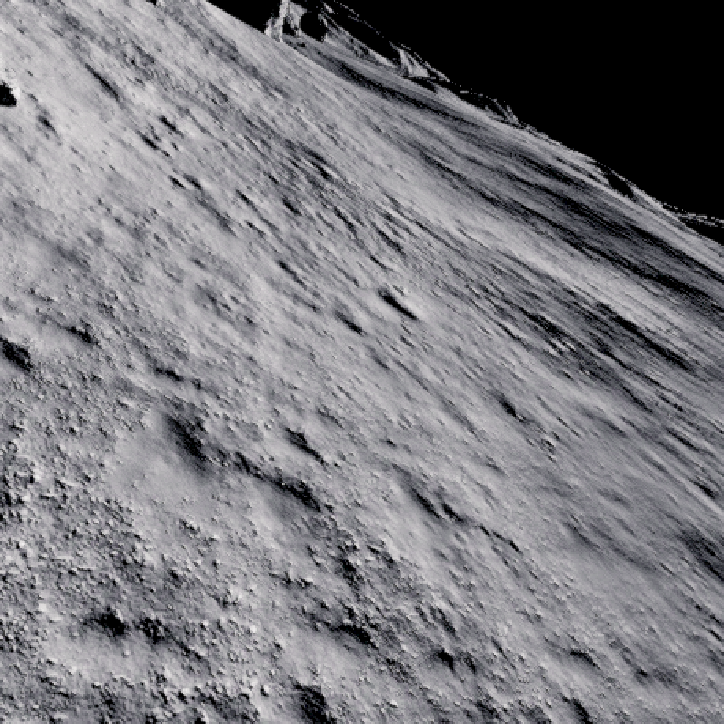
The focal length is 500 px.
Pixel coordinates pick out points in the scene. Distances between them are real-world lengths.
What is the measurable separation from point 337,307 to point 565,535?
776 cm

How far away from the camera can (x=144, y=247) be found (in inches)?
424

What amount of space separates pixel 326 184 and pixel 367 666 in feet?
67.7

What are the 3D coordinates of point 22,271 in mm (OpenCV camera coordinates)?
(-5307, -1375, 8258)

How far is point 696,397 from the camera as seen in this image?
22.8 metres

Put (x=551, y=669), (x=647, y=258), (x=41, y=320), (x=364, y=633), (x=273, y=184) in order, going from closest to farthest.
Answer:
1. (x=364, y=633)
2. (x=551, y=669)
3. (x=41, y=320)
4. (x=273, y=184)
5. (x=647, y=258)

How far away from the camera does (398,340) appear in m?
13.7

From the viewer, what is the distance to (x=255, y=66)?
123ft

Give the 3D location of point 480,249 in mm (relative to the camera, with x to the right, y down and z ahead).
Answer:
(6526, -5986, 27933)

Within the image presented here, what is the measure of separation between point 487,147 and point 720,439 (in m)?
59.3

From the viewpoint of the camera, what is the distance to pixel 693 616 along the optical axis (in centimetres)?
973

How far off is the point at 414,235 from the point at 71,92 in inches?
541

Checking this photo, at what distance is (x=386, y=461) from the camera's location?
30.1 feet

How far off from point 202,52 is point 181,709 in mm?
34677

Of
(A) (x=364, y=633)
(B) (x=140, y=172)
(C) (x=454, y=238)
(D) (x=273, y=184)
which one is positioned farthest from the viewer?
(C) (x=454, y=238)

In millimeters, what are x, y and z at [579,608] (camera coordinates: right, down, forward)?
(3897, 4398, 8464)

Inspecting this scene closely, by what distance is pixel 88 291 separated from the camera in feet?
28.6

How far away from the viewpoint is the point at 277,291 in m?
12.4

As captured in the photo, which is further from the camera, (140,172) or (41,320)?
(140,172)

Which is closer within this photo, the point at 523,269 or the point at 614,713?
the point at 614,713

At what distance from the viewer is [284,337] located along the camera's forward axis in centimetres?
1091

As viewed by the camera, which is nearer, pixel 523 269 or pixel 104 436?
pixel 104 436

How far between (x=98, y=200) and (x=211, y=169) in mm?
6083
